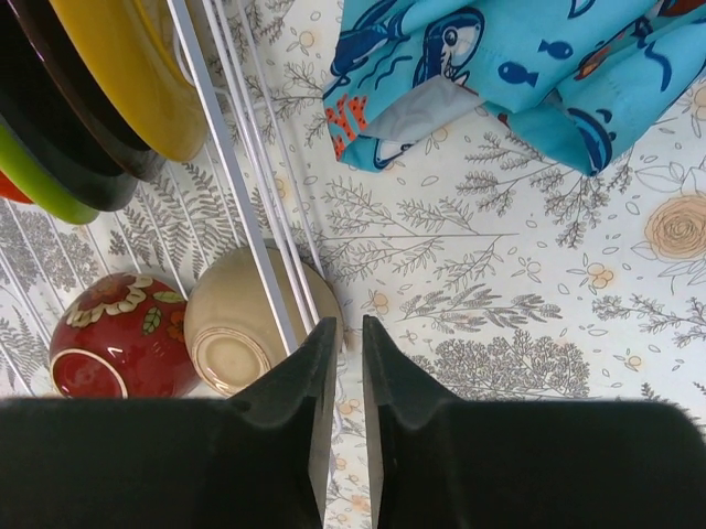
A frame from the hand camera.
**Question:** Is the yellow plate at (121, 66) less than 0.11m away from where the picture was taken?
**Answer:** No

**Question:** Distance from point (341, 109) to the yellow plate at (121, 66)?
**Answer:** Approximately 0.117m.

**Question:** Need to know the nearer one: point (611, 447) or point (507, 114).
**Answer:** The nearer one is point (611, 447).

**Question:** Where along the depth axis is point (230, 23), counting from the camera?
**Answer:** Roughly 0.271m.

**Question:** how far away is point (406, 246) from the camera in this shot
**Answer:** About 0.296m.

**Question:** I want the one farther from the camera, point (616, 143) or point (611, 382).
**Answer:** That would be point (611, 382).

